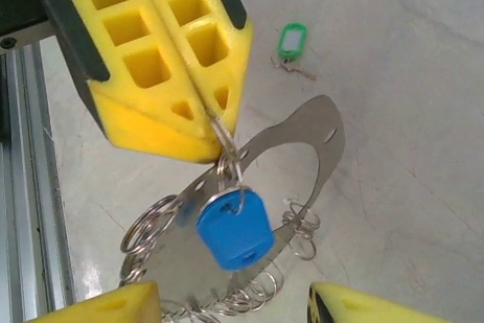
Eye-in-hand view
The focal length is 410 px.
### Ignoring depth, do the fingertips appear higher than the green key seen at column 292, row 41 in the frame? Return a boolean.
False.

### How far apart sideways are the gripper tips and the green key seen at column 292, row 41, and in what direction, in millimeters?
57mm right or so.

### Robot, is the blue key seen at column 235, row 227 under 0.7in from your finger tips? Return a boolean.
false

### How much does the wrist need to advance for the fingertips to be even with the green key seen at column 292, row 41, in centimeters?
Approx. 32.0cm.

